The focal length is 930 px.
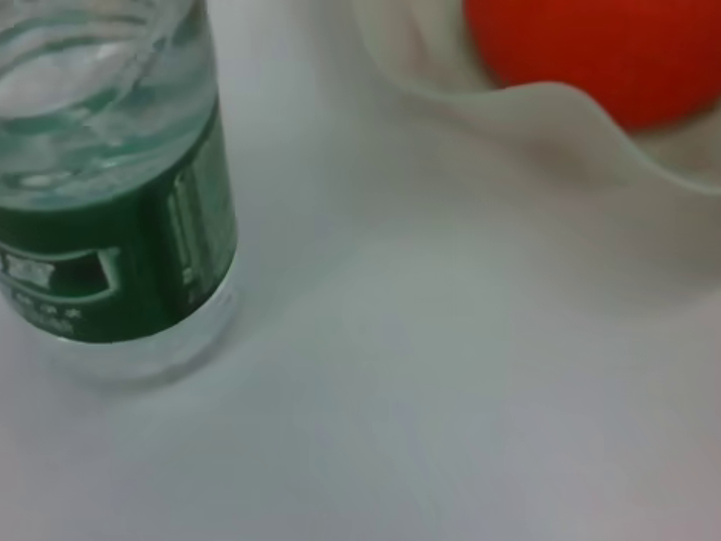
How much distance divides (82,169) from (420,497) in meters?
0.115

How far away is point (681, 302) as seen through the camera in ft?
0.847

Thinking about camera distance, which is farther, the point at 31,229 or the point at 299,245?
the point at 299,245

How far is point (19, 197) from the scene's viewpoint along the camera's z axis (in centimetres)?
16.3

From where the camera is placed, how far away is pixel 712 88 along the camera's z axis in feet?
0.865

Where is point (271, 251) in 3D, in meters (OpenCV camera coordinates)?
(-0.025, -0.005, 0.262)

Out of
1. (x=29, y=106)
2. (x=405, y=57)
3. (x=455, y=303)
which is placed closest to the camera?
(x=29, y=106)

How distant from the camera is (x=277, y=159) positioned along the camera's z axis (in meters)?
0.280

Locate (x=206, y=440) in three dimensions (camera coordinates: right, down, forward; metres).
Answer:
(-0.038, 0.043, 0.230)

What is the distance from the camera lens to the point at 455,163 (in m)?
0.282

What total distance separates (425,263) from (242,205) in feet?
0.183

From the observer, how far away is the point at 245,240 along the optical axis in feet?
0.864

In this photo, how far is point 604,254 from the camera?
0.266 meters

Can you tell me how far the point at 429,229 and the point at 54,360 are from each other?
10.9 cm

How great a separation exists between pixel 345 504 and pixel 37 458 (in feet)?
0.251

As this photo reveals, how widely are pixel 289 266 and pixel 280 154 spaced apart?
40 mm

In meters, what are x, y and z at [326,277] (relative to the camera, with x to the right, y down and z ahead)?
(-0.009, 0.002, 0.258)

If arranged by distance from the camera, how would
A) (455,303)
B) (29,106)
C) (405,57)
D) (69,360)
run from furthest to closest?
(405,57) → (455,303) → (69,360) → (29,106)

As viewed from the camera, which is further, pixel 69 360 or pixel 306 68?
pixel 306 68

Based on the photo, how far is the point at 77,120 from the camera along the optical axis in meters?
0.154

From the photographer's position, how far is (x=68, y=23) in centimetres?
14.7

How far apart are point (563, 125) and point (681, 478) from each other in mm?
95

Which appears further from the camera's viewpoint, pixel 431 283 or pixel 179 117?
pixel 431 283
